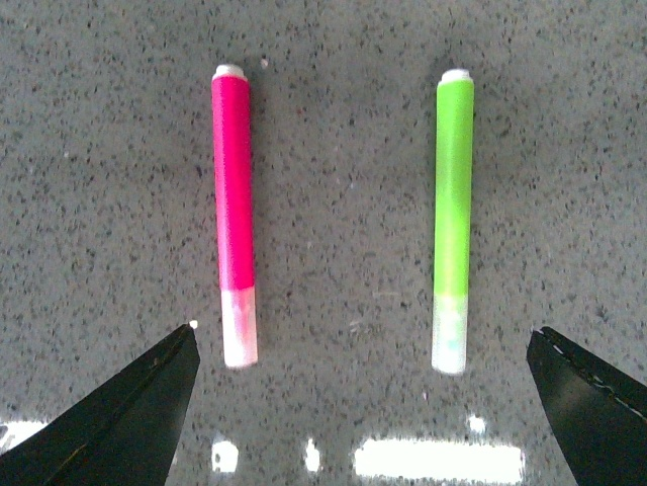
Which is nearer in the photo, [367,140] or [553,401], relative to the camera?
[553,401]

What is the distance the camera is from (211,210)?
0.185m

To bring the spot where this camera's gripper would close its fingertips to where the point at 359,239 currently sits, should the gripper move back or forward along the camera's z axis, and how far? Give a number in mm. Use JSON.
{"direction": "forward", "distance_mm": 83}

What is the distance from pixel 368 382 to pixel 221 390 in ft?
0.227

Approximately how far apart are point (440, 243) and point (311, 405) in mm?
95

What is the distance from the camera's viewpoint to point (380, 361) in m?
0.186

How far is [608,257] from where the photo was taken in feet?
0.590

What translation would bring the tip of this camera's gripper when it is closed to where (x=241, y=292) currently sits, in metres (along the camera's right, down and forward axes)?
(-0.044, -0.003, 0.075)

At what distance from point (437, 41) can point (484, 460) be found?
0.635 ft

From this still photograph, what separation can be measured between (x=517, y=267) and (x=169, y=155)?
0.546 ft

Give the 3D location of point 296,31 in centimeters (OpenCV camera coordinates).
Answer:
(-1.2, -9.6, 17.9)

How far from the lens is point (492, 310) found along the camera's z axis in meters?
0.183

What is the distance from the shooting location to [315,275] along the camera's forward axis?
18.5 cm

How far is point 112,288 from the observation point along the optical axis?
18.8 cm

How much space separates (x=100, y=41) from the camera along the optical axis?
18.2 centimetres

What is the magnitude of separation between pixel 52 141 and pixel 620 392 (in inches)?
8.89

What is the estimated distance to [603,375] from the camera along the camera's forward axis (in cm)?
7.7

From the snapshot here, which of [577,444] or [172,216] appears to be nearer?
[577,444]

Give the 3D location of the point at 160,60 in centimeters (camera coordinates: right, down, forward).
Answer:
(-7.4, -8.5, 18.2)

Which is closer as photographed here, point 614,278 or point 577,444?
point 577,444

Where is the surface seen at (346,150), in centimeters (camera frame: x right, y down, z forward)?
(1.0, -4.4, 18.1)

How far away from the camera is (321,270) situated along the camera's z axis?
0.606 ft

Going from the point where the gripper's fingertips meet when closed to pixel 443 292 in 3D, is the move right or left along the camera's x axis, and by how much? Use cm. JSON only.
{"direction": "right", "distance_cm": 4.4}

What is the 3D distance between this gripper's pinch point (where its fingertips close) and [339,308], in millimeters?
85
